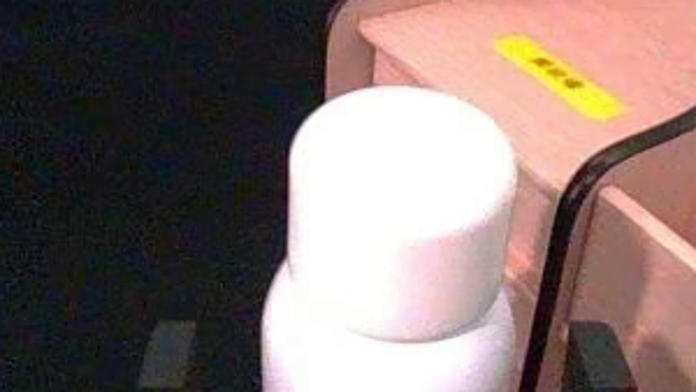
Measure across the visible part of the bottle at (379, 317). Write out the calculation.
Real size ≈ 4.1 cm
Edge pixels: (265, 316), (511, 320)
Apparent size = sqrt((511 - 265)^2 + (320 - 316)^2) = 246 px
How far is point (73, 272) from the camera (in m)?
0.319
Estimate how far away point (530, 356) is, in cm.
25.2
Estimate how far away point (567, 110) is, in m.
0.263
